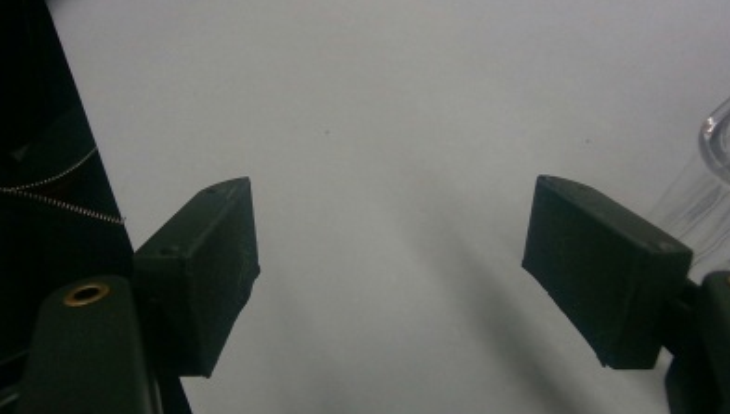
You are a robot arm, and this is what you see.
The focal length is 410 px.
The surface at (361, 13) or the surface at (201, 309): which one is nearer the camera?

surface at (201, 309)

The surface at (288, 91) or the surface at (671, 340): which one is nearer the camera?

surface at (671, 340)

The surface at (153, 316) or the surface at (244, 156): which one is nearer the camera?

surface at (153, 316)

So how far is the surface at (244, 156) from the surface at (361, 13)? Give it in centimetres. Just the number.

10.2

distance camera the surface at (613, 143)
Give it in centimetres. Just the number.

15.1

